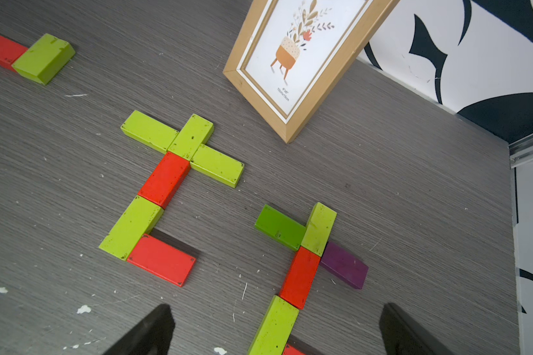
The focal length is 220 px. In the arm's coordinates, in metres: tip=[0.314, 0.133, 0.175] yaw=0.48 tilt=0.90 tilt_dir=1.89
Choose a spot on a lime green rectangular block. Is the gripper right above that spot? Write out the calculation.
Lime green rectangular block: at (138, 220)
Where the gripper would land: (254, 301)
Gap right in the image ≈ -0.127 m
Gap up in the image ≈ 0.073 m
Image right, in the arm's axes = (cos(yaw), sin(yaw)) = (cos(0.48), sin(0.48)) = (0.887, 0.462)
Image up, in the arm's axes = (-sin(yaw), cos(yaw)) = (-0.462, 0.887)
Move = gap right · image right + gap up · image up = -0.127 · (0.887, 0.462) + 0.073 · (-0.462, 0.887) = (-0.146, 0.006) m
New position = tip + move = (0.314, 0.133) + (-0.146, 0.006) = (0.168, 0.139) m
Length of the move = √((-0.146)² + 0.006²) = 0.146 m
Lined up (within 0.02 m)? 0.146 ≥ 0.02, so no
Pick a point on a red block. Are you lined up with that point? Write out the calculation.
Red block: at (166, 262)
Where the gripper would land: (254, 301)
Gap right in the image ≈ -0.092 m
Gap up in the image ≈ 0.035 m
Image right, in the arm's axes = (cos(yaw), sin(yaw)) = (cos(0.48), sin(0.48)) = (0.887, 0.462)
Image up, in the arm's axes = (-sin(yaw), cos(yaw)) = (-0.462, 0.887)
Move = gap right · image right + gap up · image up = -0.092 · (0.887, 0.462) + 0.035 · (-0.462, 0.887) = (-0.098, -0.011) m
New position = tip + move = (0.314, 0.133) + (-0.098, -0.011) = (0.216, 0.122) m
Length of the move = √((-0.098)² + (-0.011)²) = 0.099 m
Lined up (within 0.02 m)? 0.099 ≥ 0.02, so no
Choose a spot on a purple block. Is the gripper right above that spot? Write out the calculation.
Purple block: at (340, 263)
Where the gripper would land: (254, 301)
Gap right in the image ≈ 0.101 m
Gap up in the image ≈ 0.039 m
Image right, in the arm's axes = (cos(yaw), sin(yaw)) = (cos(0.48), sin(0.48)) = (0.887, 0.462)
Image up, in the arm's axes = (-sin(yaw), cos(yaw)) = (-0.462, 0.887)
Move = gap right · image right + gap up · image up = 0.101 · (0.887, 0.462) + 0.039 · (-0.462, 0.887) = (0.072, 0.081) m
New position = tip + move = (0.314, 0.133) + (0.072, 0.081) = (0.386, 0.214) m
Length of the move = √(0.072² + 0.081²) = 0.108 m
Lined up (within 0.02 m)? 0.108 ≥ 0.02, so no
